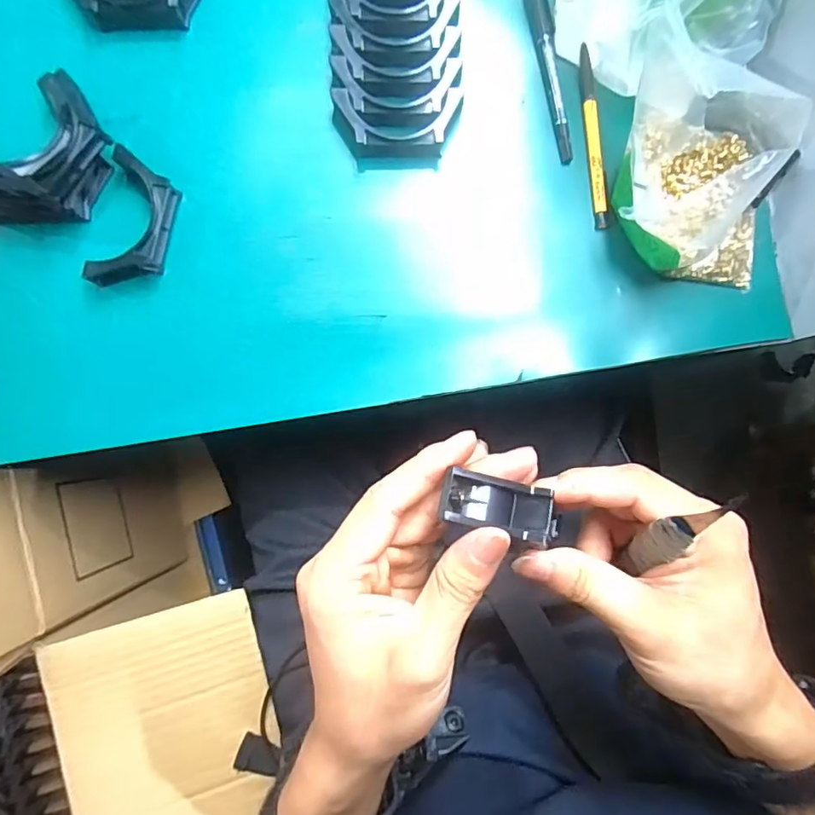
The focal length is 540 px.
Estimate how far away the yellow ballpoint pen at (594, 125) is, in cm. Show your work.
Opposite edges: (583, 43), (603, 229)
Real size parallel to the image plane: about 14.2 cm
Apparent size = sqrt((603 - 583)^2 + (229 - 43)^2) = 187 px
Distance = focal length * real size / apparent size = 540 * 14.2 / 187 = 41.0 cm
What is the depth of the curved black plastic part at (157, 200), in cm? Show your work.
Opposite edges: (132, 152), (98, 286)
Real size parallel to the image plane: about 9.4 cm
Apparent size = sqrt((132 - 98)^2 + (286 - 152)^2) = 138 px
Distance = focal length * real size / apparent size = 540 * 9.4 / 138 = 36.8 cm
